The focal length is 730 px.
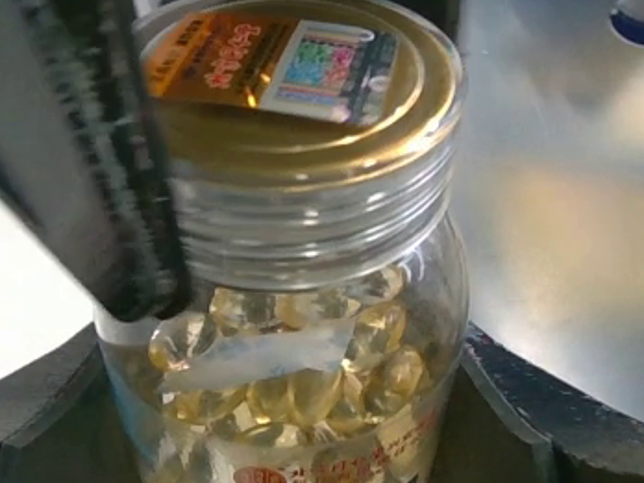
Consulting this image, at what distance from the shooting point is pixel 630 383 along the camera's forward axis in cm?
46.5

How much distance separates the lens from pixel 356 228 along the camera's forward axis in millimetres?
82

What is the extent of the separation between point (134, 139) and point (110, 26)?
0.011 metres

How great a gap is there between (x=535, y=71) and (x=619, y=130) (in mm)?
83

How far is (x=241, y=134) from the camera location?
0.077 m

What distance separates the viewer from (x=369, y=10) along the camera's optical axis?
0.310 feet

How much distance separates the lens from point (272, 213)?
3.06 inches

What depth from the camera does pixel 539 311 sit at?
0.482 m

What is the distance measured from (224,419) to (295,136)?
1.56 inches

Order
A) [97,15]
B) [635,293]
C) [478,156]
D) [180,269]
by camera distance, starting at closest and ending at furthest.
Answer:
[97,15] < [180,269] < [635,293] < [478,156]

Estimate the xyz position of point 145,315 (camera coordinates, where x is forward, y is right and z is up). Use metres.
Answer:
(0.087, -0.021, -0.009)

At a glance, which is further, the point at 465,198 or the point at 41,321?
the point at 465,198

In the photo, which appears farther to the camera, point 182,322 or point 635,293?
point 635,293

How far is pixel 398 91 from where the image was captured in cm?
8.3

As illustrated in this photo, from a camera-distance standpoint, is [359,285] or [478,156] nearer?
[359,285]

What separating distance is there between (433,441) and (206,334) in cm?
4.3

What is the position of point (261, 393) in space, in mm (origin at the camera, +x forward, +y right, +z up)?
(92, -8, -19)

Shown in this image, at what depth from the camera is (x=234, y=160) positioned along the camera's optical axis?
0.076 meters

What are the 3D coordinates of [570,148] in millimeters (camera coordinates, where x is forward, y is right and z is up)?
(571, 194, 72)

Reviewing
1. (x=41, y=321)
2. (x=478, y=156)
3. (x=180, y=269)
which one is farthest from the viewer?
(x=478, y=156)

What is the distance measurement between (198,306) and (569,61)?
60.8 centimetres

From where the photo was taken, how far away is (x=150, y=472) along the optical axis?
10.9cm

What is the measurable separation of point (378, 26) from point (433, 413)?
0.180ft
